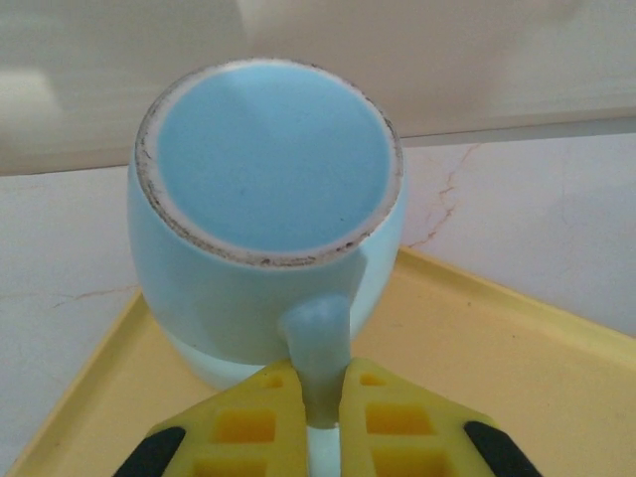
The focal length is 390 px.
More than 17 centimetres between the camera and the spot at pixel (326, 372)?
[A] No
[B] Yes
[A]
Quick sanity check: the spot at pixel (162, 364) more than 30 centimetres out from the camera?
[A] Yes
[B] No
[B]
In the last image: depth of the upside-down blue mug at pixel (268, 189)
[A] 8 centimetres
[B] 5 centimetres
[A]
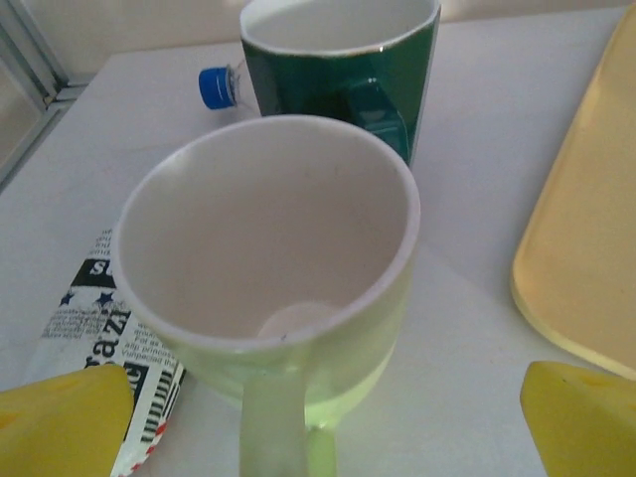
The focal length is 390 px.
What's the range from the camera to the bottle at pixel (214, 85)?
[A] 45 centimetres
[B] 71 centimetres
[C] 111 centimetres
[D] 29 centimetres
[D]
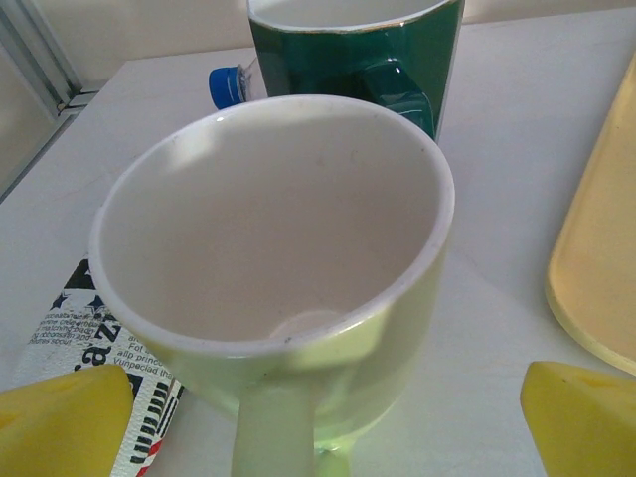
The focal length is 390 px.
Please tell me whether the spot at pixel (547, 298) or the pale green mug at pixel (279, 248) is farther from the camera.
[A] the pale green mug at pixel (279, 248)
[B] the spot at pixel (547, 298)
[B]
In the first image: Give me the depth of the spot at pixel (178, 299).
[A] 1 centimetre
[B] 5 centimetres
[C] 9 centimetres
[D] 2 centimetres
[C]
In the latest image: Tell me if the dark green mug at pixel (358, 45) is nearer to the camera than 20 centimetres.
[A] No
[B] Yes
[B]
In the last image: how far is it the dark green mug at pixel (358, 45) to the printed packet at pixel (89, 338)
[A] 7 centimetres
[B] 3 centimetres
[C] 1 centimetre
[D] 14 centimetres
[D]
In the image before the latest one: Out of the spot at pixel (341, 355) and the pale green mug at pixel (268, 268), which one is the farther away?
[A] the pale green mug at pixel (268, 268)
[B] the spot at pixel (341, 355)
[A]
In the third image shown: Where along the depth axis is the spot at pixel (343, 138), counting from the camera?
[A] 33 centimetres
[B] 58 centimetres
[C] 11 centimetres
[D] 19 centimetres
[C]
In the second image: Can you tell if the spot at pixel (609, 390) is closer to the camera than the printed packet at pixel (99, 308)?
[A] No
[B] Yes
[B]
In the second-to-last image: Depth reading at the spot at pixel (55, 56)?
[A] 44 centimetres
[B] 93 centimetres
[A]
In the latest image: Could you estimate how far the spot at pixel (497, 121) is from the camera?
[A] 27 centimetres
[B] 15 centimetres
[A]
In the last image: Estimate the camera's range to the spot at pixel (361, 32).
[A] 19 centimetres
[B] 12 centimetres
[B]
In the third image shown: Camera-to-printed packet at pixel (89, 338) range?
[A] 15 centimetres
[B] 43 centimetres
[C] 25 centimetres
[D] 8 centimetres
[A]
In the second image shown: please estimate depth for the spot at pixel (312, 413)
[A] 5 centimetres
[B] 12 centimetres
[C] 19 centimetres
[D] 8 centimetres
[B]
